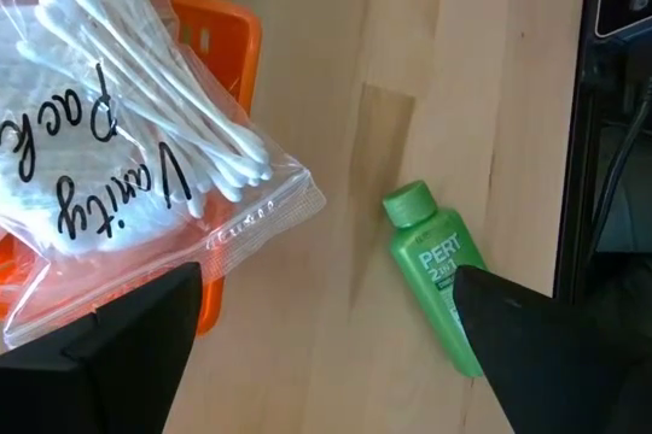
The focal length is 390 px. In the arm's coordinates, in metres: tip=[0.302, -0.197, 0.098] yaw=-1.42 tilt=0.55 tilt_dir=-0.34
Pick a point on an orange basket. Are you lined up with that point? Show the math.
Orange basket: pixel (230, 54)
Spot straight below the gripper: (262, 282)
Error right in the picture ≈ -0.025 m
Error up in the picture ≈ 0.084 m
Picture right, in the arm's axes = (cos(yaw), sin(yaw)) = (cos(-1.42), sin(-1.42)) = (0.150, -0.989)
Picture up, in the arm's axes = (-sin(yaw), cos(yaw)) = (0.989, 0.150)
Move = error right · picture right + error up · picture up = -0.025 · (0.150, -0.989) + 0.084 · (0.989, 0.150) = (0.079, 0.037) m
New position = tip + move = (0.302, -0.197) + (0.079, 0.037) = (0.381, -0.160) m
Distance to move = √(0.079² + 0.037²) = 0.087 m
Lined up (within 0.02 m)? 0.087 ≥ 0.02, so no
